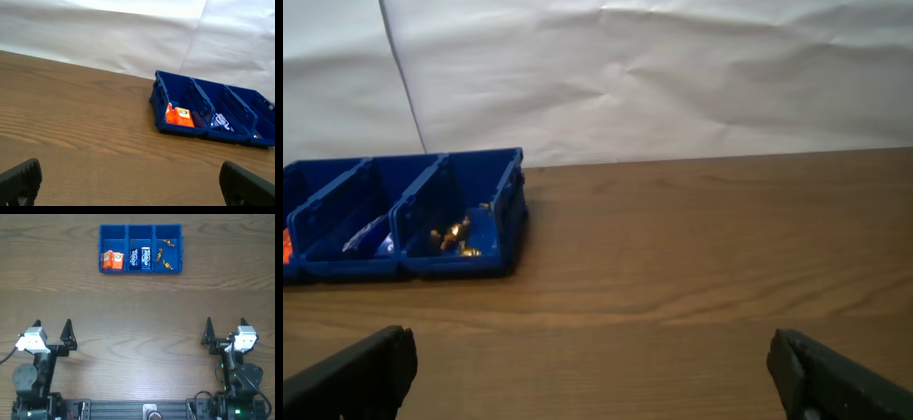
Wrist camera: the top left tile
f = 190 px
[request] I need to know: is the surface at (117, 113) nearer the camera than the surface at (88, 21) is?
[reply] Yes
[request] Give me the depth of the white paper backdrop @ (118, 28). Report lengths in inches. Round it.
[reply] 21 inches
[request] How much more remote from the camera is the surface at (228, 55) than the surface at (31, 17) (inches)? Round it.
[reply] 3 inches
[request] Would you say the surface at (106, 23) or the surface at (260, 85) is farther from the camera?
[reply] The surface at (260, 85)
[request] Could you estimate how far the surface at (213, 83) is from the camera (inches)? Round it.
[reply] 20 inches
